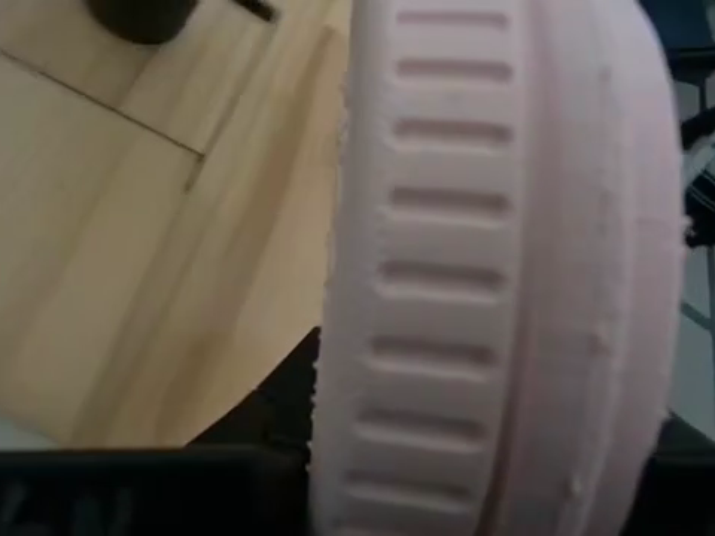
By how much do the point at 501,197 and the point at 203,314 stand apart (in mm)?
318

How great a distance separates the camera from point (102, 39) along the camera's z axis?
36.5 centimetres

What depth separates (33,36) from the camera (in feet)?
1.11

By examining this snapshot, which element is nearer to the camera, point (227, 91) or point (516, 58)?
point (516, 58)

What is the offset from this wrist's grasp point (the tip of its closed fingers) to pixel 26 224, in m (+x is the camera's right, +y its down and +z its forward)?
(-0.191, -0.045, 0.151)

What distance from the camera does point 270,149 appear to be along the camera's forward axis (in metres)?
0.41

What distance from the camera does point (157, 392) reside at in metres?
0.31

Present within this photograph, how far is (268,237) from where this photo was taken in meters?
0.39

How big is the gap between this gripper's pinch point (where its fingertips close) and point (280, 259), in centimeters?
28.8

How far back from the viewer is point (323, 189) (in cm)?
43.3

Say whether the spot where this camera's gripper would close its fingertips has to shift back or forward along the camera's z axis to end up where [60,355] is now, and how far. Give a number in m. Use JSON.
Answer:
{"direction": "forward", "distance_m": 0.142}

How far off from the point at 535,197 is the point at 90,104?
324 millimetres

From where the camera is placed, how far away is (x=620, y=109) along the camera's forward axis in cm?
5.9

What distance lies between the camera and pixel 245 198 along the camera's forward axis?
389mm

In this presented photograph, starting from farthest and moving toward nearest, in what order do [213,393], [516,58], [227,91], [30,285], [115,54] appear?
[227,91]
[115,54]
[213,393]
[30,285]
[516,58]

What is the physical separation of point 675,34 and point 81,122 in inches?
86.05

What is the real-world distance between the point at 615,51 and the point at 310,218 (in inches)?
14.29

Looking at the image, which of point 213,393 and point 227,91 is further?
point 227,91

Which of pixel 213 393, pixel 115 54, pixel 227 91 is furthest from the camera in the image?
pixel 227 91

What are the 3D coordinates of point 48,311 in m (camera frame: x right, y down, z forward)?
(-0.171, 0.024, 0.254)

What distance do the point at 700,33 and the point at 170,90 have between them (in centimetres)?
229.7

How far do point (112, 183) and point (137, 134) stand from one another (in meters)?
0.04

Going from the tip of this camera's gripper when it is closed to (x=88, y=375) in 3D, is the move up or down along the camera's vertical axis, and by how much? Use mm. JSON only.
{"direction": "down", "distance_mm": 40}

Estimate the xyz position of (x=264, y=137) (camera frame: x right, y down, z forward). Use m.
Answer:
(-0.082, -0.113, 0.416)

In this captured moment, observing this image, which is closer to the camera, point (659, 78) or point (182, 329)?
point (659, 78)

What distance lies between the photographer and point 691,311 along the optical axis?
8.097 feet

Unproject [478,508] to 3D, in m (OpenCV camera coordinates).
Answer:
(0.014, 0.028, 0.056)
